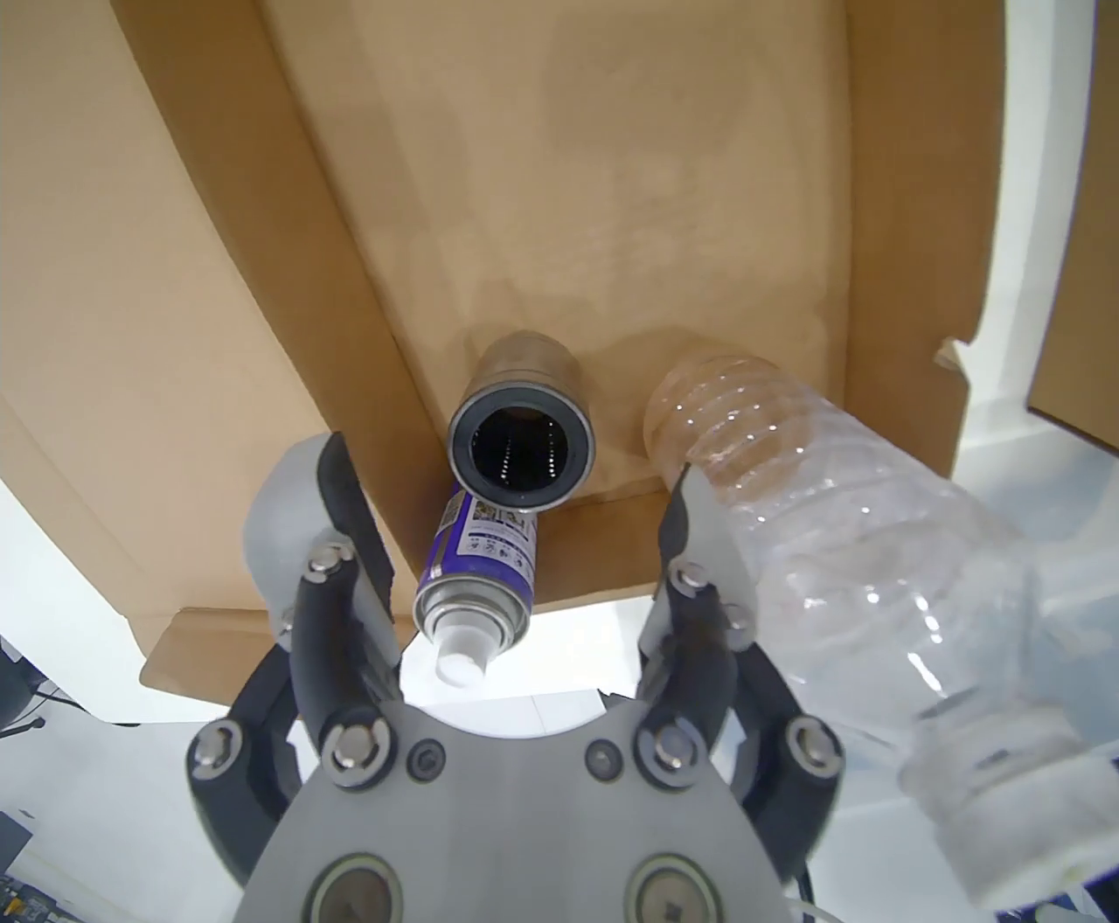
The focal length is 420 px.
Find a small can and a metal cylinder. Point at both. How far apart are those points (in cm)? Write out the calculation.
Small can: at (472, 607), depth: about 14.1 cm
Metal cylinder: at (491, 447), depth: about 16.0 cm
Offset across the image: about 5.5 cm
Depth offset = 16.0 - 14.1 = 1.9 cm
Straight-line distance = sqrt(offset across the image^2 + depth offset^2) = sqrt(5.5^2 + 1.9^2) = 5.8 cm
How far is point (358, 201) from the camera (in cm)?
17.1
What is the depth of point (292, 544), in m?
0.094
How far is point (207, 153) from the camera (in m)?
0.116
